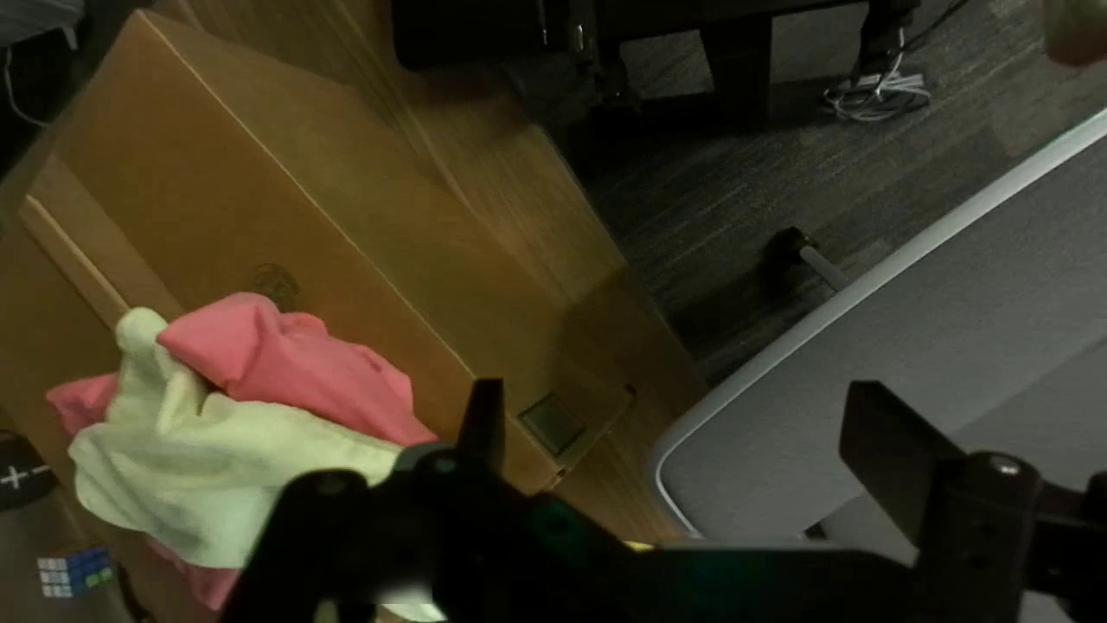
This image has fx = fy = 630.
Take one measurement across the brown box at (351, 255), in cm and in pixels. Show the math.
Real size: about 49.9 cm
Edge pixels: (60, 138), (610, 359)
Apparent size = sqrt((610 - 60)^2 + (359 - 138)^2) = 593 px
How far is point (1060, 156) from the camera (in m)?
0.233
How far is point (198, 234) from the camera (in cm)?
46.7
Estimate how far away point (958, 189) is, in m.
1.196
